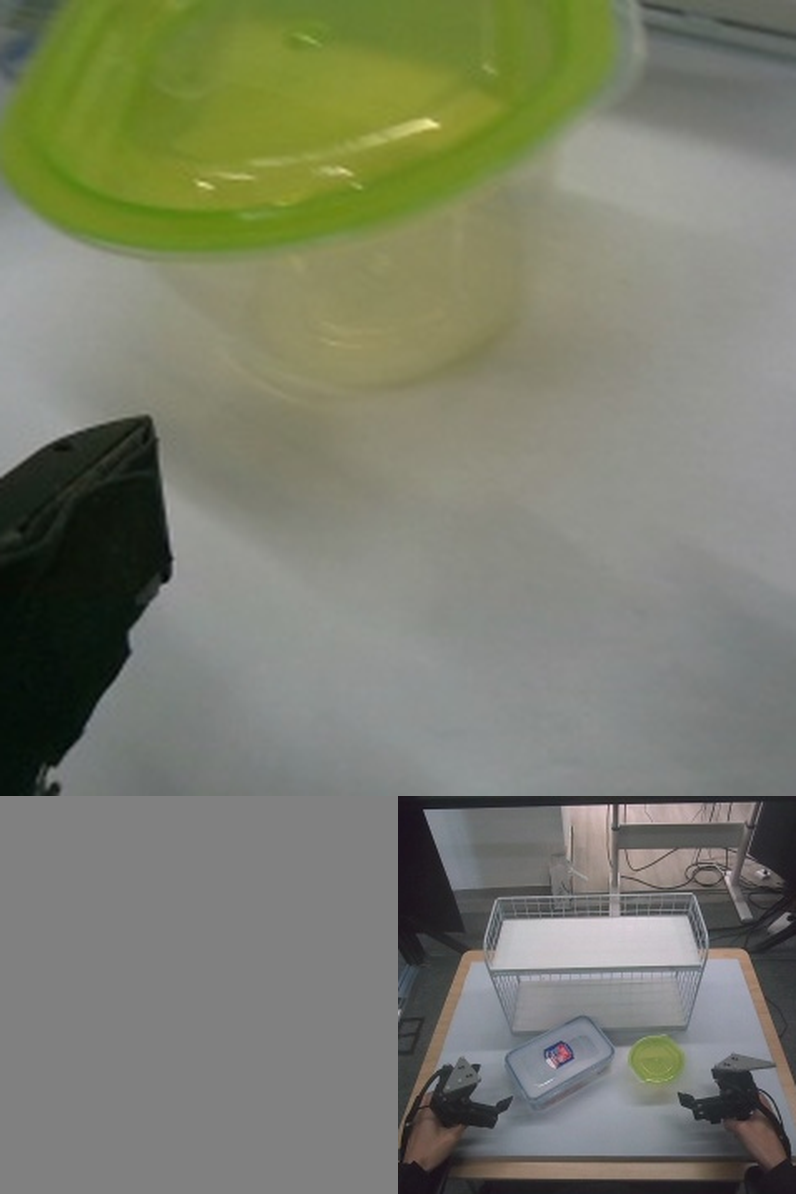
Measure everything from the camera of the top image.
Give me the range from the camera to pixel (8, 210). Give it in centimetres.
22.1 cm
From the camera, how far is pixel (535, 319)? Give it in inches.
6.2 in
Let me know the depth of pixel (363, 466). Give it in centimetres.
14.8 cm
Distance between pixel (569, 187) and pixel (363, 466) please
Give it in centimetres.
8.8 cm
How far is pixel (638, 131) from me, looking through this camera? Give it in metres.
0.182 m
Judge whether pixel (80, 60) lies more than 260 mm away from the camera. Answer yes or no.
no
